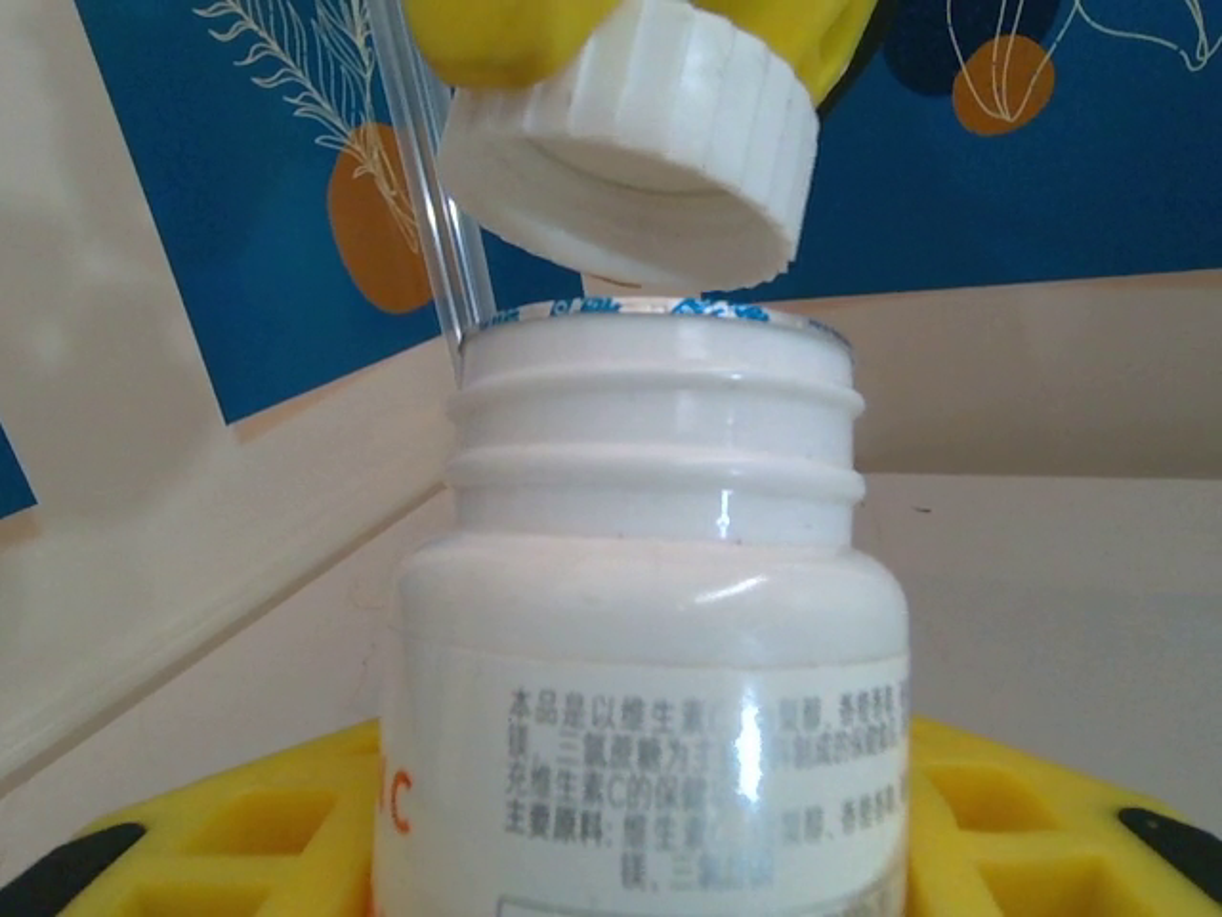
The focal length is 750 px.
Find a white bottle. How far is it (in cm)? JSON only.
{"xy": [646, 715], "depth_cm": 4.7}
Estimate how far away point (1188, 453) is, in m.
0.533
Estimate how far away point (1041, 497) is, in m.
0.497
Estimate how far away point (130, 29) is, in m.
0.463
